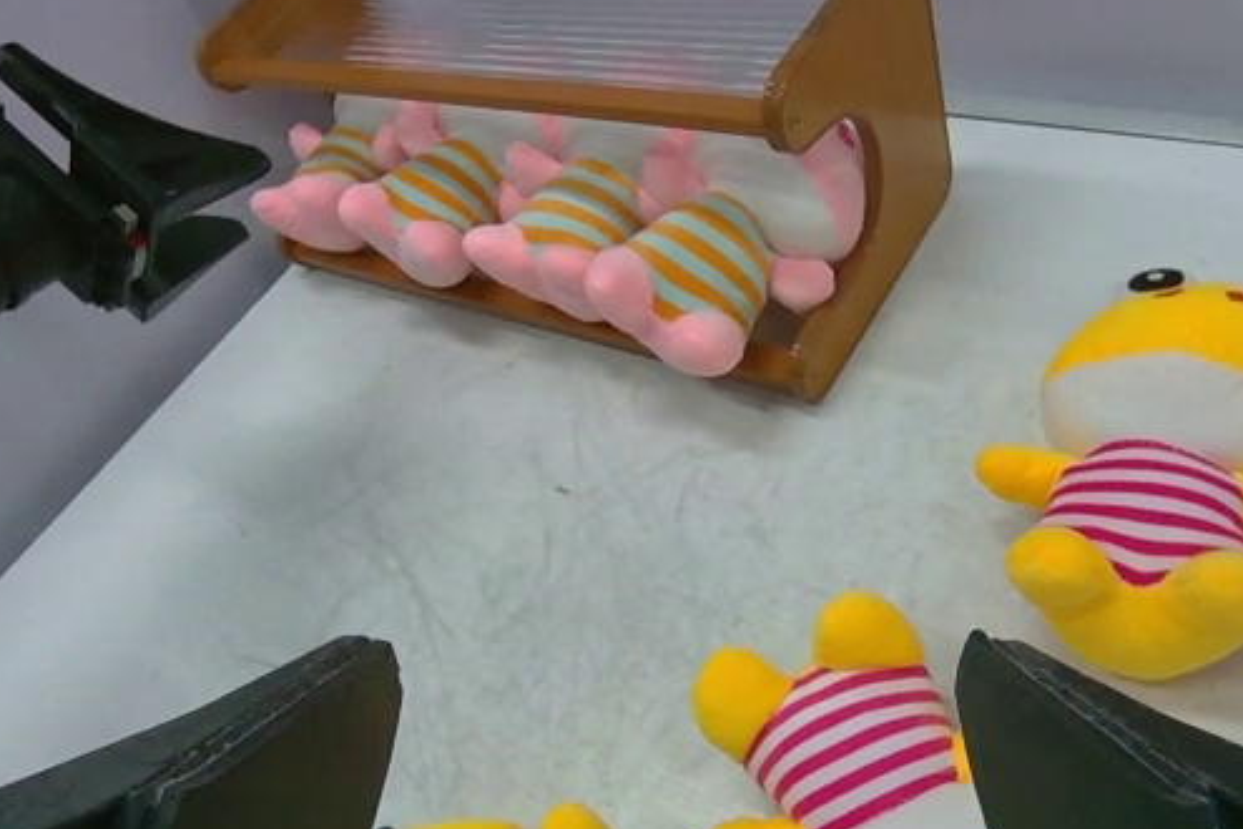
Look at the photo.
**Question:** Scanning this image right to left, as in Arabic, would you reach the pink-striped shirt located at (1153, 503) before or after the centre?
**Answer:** before

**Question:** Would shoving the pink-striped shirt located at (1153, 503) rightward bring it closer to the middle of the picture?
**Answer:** no

